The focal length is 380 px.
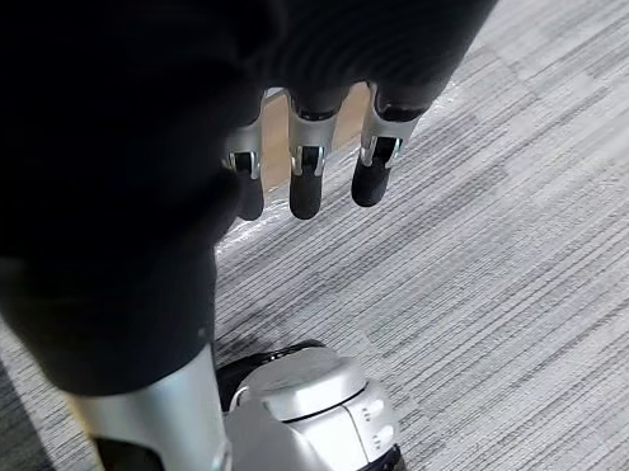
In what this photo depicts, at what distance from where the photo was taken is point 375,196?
0.191m

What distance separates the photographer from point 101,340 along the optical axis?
0.067 metres

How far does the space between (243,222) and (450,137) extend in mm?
354

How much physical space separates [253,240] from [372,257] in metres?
0.179

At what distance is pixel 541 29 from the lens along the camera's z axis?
0.730 metres

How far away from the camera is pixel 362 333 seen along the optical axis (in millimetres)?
540

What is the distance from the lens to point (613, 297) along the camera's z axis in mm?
592

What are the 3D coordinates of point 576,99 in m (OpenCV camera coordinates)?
(0.417, -0.215, 0.684)

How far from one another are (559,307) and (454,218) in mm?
193

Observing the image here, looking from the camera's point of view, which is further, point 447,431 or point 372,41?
point 447,431

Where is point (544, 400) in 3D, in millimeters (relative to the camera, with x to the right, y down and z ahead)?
(318, 230, 546)

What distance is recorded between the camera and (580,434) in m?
0.539

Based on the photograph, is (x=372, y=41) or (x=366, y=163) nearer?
(x=372, y=41)

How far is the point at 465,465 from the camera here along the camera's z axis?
1.687ft

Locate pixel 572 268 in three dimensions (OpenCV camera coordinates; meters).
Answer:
(0.374, 0.051, 0.599)

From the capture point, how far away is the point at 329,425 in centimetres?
24.5

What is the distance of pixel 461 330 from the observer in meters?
0.558

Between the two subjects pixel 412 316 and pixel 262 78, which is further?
pixel 412 316

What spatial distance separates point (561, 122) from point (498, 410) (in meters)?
0.458

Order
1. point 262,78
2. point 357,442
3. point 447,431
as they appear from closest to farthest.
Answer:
point 262,78
point 357,442
point 447,431

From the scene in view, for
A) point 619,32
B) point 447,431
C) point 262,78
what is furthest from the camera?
point 619,32

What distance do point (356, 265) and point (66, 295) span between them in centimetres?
52.4

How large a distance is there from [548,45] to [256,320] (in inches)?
26.34
